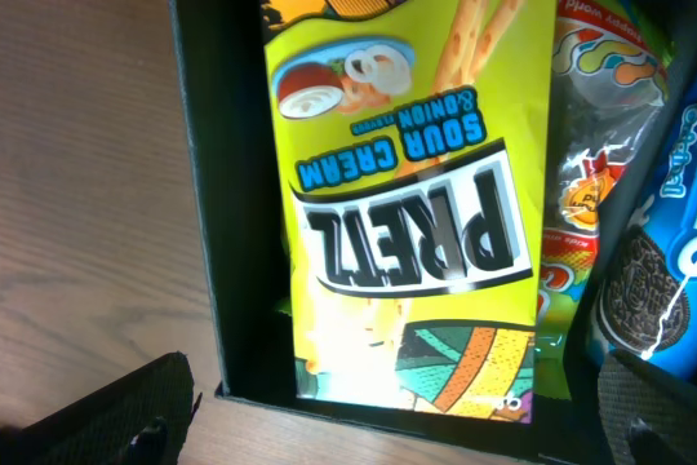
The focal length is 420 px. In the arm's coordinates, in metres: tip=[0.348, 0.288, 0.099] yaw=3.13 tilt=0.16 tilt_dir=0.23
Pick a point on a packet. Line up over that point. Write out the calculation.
Packet: pixel (409, 79)
Spot straight below the gripper: (412, 275)
Gap right in the picture ≈ -0.004 m
Gap up in the picture ≈ 0.060 m
Picture right, in the arm's axes = (cos(yaw), sin(yaw)) = (cos(3.13), sin(3.13)) = (-1.000, 0.012)
Picture up, in the arm's axes = (-sin(yaw), cos(yaw)) = (-0.012, -1.000)
Move = gap right × picture right + gap up × picture up = -0.004 × (-1.000, 0.012) + 0.060 × (-0.012, -1.000) = (0.003, -0.060) m
Target = tip + move = (0.348, 0.288) + (0.003, -0.060) = (0.351, 0.228) m
Distance to move = √(0.003² + (-0.060)²) = 0.060 m
Lined up to begin with (within 0.02 m)? 0.060 ≥ 0.02, so no
